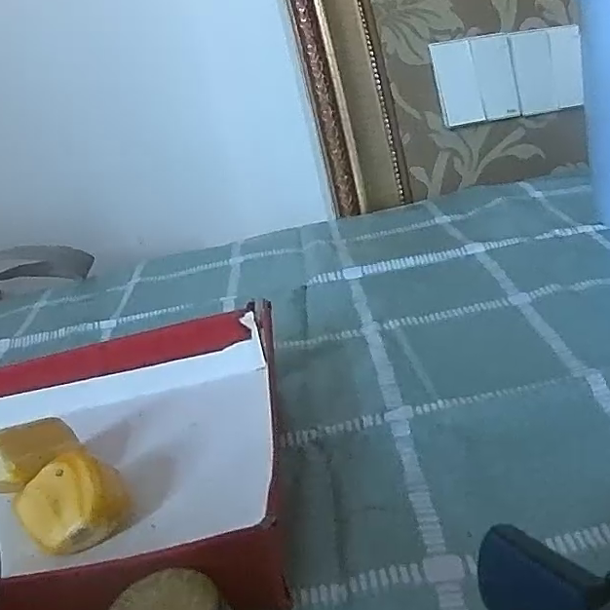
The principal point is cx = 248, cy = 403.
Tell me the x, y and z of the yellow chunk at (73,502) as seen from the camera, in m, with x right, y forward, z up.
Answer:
(-0.064, 0.278, -0.058)
